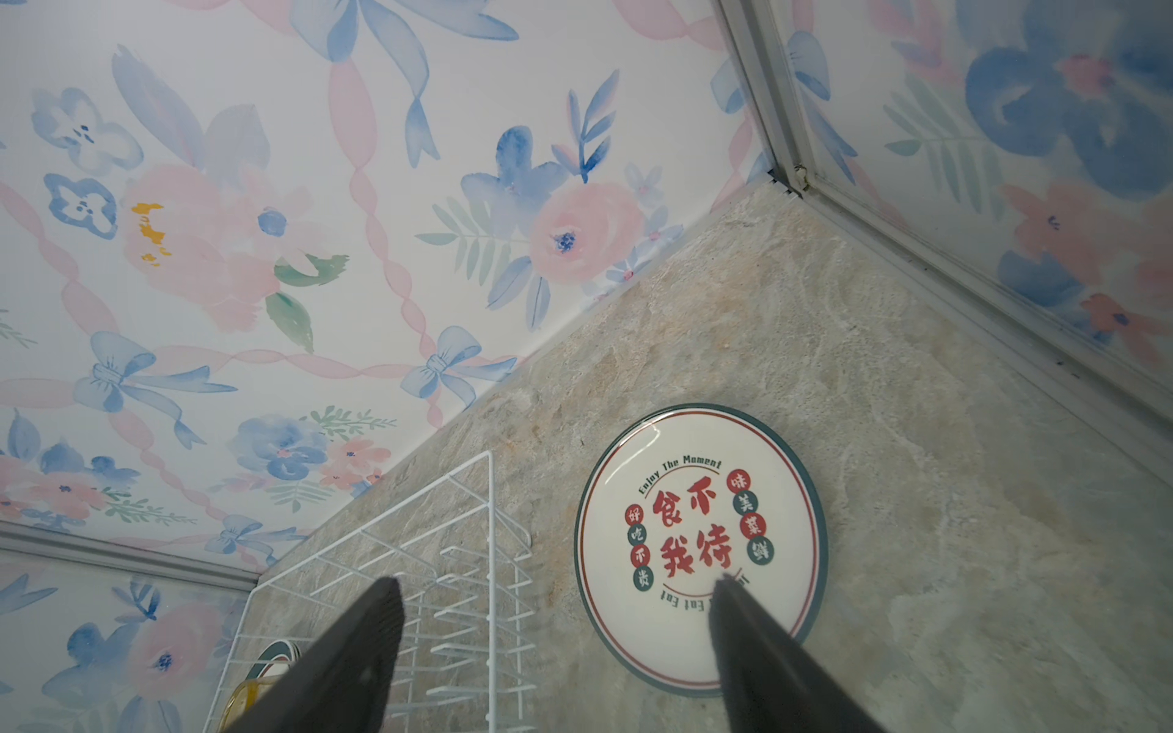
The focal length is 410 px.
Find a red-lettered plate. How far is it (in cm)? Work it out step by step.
Location: (698, 505)
Edges: (589, 615), (807, 474)
Size in the image = sqrt((807 - 589)^2 + (615 - 474)^2) = 260 px
Real size: about 19.6 cm
Distance from the camera = focal length * real size / size in the image = 410 * 19.6 / 260 = 30.9 cm
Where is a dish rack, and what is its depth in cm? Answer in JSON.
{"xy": [454, 548], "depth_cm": 49.0}
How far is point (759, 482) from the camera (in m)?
0.31
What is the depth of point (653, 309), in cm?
48.2
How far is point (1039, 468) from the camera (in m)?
0.23
